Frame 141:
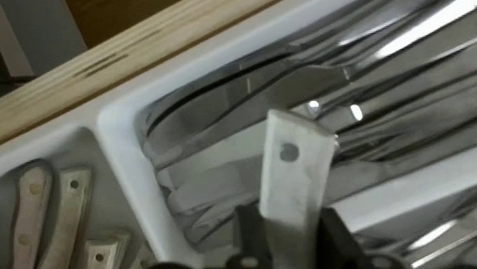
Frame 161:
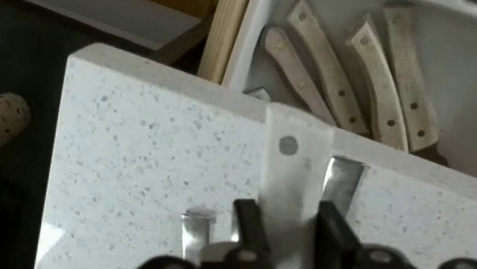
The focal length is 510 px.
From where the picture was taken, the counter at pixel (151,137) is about 0.296 m away.
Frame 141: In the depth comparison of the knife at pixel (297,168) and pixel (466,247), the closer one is the knife at pixel (297,168).
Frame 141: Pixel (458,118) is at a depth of 0.289 m.
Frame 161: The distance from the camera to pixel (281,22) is 0.407 m.
